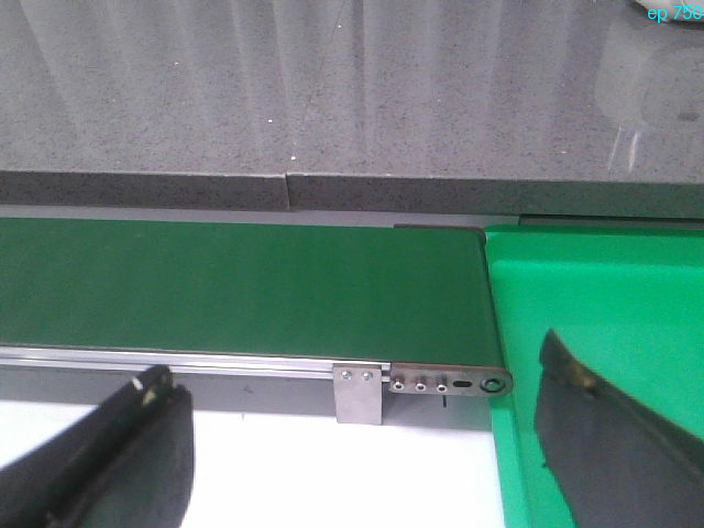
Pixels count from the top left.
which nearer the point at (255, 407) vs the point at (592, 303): The point at (255, 407).
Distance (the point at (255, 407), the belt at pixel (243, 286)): 9.5 centimeters.
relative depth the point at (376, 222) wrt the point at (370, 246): 7.8 centimeters.
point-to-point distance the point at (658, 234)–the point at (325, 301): 33.1 centimeters.
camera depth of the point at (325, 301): 41.0 centimeters.
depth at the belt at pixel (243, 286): 42.4 centimeters.
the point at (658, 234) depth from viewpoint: 51.4 centimeters.
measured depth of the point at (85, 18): 89.2 centimeters.
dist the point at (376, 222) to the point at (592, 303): 21.1 centimeters.
